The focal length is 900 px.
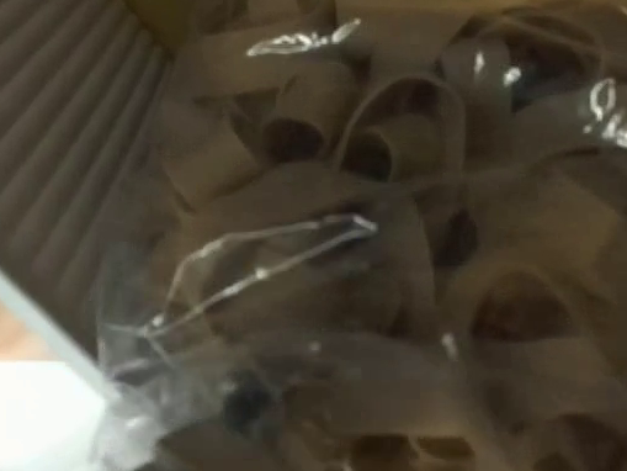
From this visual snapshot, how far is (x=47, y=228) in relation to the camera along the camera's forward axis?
181 mm

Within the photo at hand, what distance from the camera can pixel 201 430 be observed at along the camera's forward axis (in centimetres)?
13.0

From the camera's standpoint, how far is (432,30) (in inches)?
6.32

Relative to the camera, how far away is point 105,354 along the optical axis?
0.160m

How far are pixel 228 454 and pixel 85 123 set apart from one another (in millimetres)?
123

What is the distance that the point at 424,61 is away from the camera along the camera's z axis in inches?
6.19

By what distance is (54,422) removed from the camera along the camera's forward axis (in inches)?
15.00

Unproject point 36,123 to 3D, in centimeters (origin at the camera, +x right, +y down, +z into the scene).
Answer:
(-6.0, -2.4, 20.0)

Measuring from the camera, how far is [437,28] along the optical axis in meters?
0.160

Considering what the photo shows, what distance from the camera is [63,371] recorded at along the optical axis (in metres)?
0.366

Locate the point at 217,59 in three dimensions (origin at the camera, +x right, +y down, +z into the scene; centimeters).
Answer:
(-1.9, -3.4, 18.1)

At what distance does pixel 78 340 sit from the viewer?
170 mm

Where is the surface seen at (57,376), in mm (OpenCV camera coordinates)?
(-104, 57, 368)
